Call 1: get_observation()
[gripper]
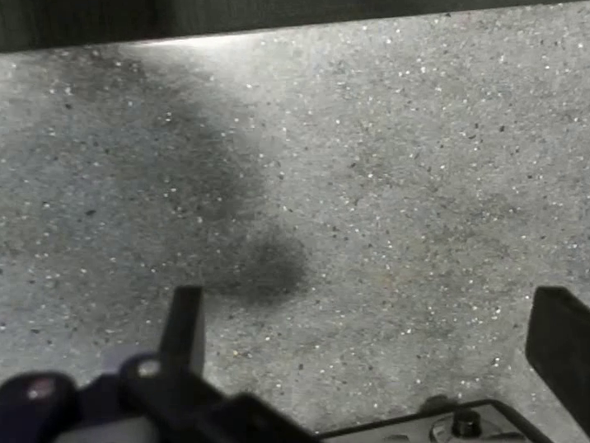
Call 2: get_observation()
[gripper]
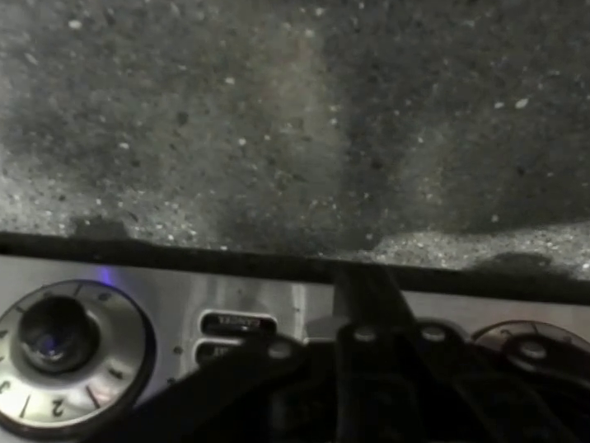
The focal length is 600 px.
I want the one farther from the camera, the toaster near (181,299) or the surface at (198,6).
toaster near (181,299)
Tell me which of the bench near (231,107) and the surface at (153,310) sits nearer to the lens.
bench near (231,107)
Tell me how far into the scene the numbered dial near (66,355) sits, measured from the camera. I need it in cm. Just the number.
16.8
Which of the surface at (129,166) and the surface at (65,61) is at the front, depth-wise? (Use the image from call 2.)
surface at (65,61)
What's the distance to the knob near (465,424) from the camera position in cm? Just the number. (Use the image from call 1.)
44.5
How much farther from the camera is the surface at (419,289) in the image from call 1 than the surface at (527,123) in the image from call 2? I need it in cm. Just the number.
30.0
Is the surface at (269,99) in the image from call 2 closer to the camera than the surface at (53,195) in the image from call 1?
Yes
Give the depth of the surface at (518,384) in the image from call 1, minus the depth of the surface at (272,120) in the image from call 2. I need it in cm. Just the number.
35.4
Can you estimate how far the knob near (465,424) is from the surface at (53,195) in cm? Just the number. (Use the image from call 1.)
32.9
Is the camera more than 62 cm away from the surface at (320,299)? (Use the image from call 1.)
No
